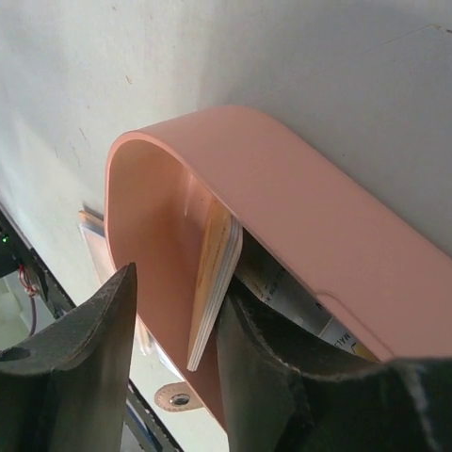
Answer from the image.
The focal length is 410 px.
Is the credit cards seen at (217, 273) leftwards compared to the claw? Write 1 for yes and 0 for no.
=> 0
